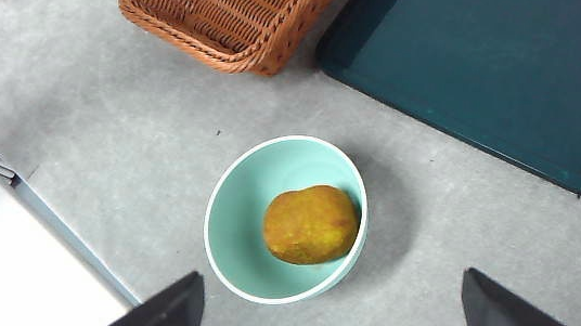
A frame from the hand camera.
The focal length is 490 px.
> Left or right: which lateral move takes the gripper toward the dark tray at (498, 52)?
right
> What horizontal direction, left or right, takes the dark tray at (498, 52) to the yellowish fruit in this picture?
left
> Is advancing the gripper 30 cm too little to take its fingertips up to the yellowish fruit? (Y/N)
N
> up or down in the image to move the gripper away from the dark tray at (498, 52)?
down
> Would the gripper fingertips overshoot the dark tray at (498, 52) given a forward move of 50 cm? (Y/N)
Y
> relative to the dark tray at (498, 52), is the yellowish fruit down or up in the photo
down
